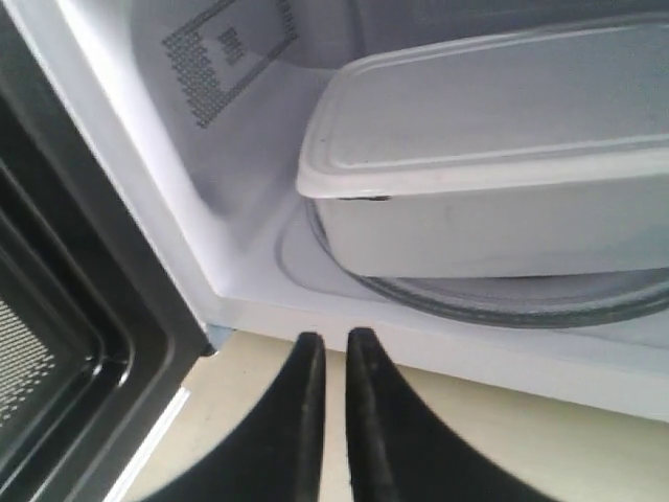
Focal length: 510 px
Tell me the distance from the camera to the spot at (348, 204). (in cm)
21.3 cm.
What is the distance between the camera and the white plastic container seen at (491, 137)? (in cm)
20.8 cm.
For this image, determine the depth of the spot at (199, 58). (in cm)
30.0 cm.
